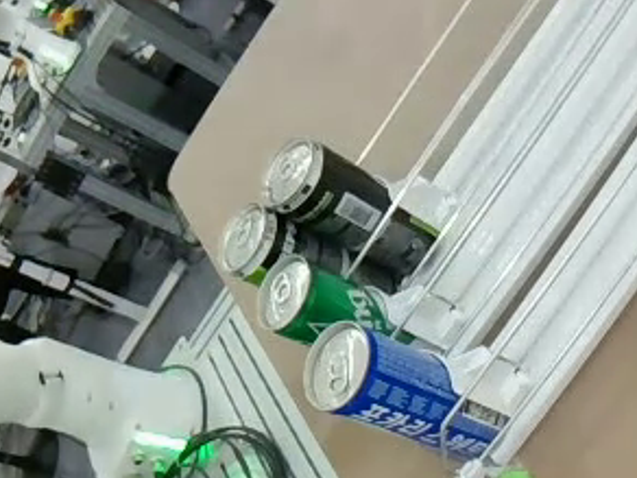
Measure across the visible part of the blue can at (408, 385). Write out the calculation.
Physical size ≈ 5.0 cm
Edge pixels: (391, 431), (422, 349)
Apparent size = √((422 - 391)² + (431 - 349)²) = 88 px
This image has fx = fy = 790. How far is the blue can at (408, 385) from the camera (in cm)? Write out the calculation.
Depth = focal length · physical size / apparent size = 790 · 5.0 / 88 = 44.9 cm
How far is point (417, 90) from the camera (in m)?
0.71
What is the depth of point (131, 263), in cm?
331.1
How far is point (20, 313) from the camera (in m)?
3.43
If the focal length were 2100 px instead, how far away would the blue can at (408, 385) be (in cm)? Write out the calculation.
Depth = focal length · physical size / apparent size = 2100 · 5.0 / 88 = 119.3 cm
